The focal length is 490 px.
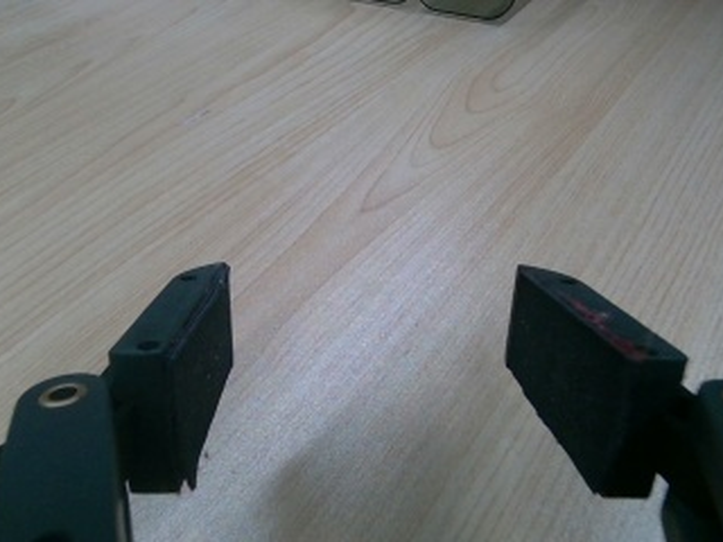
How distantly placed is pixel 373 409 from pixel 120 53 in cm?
27.3

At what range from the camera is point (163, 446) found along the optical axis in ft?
0.222

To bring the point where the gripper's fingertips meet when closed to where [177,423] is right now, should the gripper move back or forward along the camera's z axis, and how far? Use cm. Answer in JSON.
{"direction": "back", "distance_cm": 4.6}

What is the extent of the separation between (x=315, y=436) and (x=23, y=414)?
0.075m

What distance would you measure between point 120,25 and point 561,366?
1.141 ft

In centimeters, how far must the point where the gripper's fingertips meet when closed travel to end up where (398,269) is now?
4.6

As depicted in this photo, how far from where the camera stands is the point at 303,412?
5.02 inches

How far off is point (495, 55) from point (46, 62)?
0.261 metres

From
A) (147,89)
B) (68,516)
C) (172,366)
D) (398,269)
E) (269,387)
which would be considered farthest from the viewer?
(147,89)

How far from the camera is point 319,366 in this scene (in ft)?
0.446

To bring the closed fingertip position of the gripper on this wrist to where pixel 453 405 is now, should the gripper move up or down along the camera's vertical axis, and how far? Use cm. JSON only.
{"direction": "down", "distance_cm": 2.7}

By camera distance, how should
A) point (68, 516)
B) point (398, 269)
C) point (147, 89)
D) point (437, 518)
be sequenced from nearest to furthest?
1. point (68, 516)
2. point (437, 518)
3. point (398, 269)
4. point (147, 89)

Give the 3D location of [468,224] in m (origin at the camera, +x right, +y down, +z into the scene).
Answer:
(0.036, -0.016, 0.169)

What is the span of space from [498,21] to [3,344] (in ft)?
0.907

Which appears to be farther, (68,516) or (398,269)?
(398,269)

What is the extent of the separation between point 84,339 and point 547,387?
132 mm

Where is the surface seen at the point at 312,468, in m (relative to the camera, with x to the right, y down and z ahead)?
(-0.012, 0.048, 0.118)

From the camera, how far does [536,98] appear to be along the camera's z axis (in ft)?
0.716

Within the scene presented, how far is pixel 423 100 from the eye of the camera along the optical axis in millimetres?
224

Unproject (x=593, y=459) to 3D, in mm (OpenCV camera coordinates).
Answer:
(35, 28, 76)

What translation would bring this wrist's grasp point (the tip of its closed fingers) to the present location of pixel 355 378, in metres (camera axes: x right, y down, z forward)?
(-0.002, 0.021, 0.019)

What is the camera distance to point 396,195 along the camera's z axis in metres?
0.182

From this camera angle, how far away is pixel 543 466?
11.6 centimetres

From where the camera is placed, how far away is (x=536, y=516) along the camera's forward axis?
0.109m

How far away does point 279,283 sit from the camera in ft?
0.516

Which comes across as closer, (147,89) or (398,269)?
(398,269)

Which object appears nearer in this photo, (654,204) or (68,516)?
(68,516)
